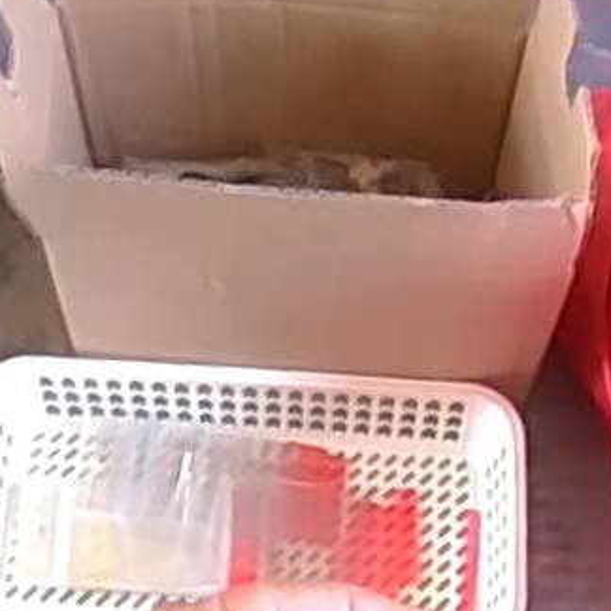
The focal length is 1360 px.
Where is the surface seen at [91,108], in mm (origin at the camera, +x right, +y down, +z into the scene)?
(-113, -104, 712)

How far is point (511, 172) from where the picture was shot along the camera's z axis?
0.716 m

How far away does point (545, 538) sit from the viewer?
688 millimetres

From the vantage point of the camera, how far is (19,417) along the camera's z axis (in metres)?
0.684

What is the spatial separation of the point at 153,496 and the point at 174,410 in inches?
1.76

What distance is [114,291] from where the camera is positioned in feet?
2.173

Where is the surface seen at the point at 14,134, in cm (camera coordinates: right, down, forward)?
(-12.1, -7.1, 56.2)

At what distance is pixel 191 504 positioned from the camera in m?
0.679

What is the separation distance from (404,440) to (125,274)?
0.164 metres

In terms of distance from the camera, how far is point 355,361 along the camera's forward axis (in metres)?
0.672

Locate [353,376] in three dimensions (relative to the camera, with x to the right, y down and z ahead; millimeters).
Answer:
(24, 35, 680)

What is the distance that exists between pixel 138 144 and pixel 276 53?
0.346 ft

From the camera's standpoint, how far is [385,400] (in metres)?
0.684

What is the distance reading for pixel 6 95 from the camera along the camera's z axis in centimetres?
55.8

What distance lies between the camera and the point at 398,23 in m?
0.641

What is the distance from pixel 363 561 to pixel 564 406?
0.130 m

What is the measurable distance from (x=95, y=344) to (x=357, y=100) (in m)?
0.182
